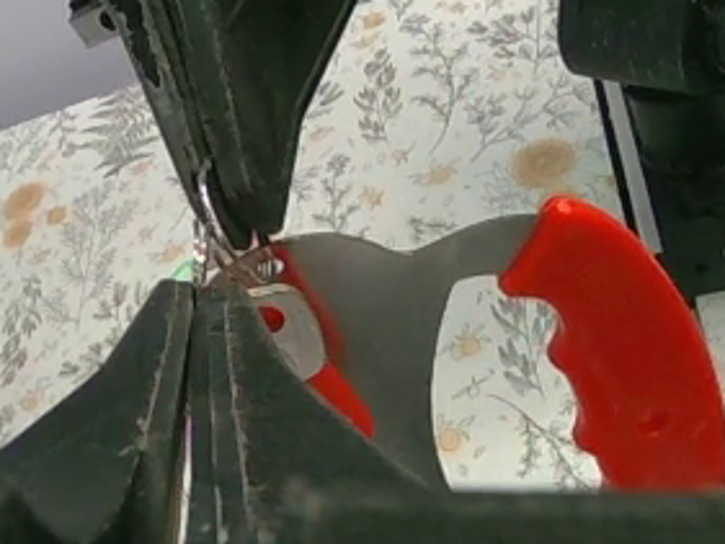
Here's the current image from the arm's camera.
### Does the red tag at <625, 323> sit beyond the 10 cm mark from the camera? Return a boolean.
True

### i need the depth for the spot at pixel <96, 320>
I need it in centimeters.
70.7 cm.

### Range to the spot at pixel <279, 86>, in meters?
0.185 m.

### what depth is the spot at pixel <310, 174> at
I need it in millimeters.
721 mm.

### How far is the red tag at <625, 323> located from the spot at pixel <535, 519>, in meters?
0.162 m.

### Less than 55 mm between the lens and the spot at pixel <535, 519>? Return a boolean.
True

